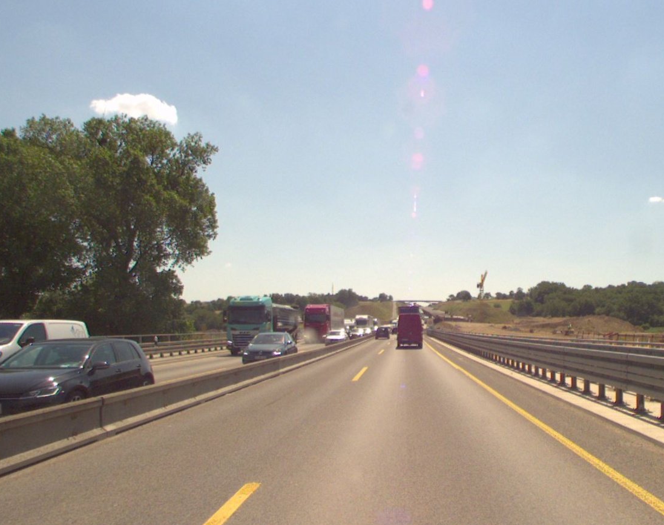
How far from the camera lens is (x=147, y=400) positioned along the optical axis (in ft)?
33.8

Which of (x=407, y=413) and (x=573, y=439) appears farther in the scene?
(x=407, y=413)

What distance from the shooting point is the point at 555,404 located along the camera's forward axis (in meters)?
11.0

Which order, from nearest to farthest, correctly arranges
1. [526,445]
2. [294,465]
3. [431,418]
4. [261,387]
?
[294,465]
[526,445]
[431,418]
[261,387]

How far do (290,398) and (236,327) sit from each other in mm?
24103

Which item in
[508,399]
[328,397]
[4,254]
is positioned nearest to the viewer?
[508,399]

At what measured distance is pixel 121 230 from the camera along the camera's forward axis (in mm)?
54984

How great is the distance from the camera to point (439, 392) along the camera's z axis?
13787mm

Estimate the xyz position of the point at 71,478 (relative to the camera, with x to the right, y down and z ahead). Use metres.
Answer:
(-2.70, 2.26, 6.37)

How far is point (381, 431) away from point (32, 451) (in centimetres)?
442

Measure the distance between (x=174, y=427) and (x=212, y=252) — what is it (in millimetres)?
50348

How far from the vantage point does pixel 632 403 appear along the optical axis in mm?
10183

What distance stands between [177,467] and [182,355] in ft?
99.0

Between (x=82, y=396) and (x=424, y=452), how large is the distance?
5976 millimetres

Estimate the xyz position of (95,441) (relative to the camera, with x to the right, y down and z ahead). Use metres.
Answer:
(-3.24, 2.49, 8.45)

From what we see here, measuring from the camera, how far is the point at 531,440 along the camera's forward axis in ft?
24.7

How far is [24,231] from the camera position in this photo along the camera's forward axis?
70.3 metres

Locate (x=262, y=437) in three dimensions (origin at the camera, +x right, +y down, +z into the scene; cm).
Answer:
(-95, 249, 837)

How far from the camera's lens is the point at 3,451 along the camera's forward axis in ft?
22.1

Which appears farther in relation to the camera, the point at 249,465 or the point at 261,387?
the point at 261,387

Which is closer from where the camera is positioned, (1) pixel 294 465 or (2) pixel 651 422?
(1) pixel 294 465

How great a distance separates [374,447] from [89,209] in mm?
51570

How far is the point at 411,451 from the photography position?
7.05m
